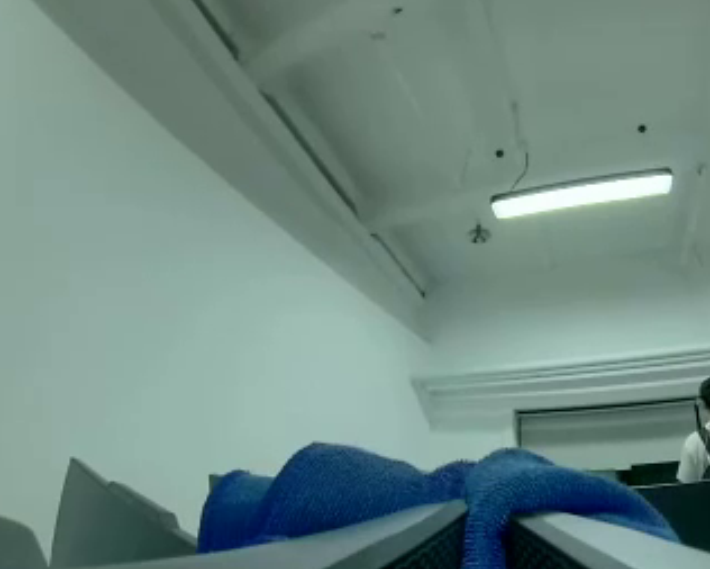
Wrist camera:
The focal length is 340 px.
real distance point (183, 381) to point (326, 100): 2.08 m
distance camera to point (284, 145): 2.61 m
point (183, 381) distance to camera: 1.56 m
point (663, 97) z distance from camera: 1.53 m
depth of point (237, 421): 1.71 m
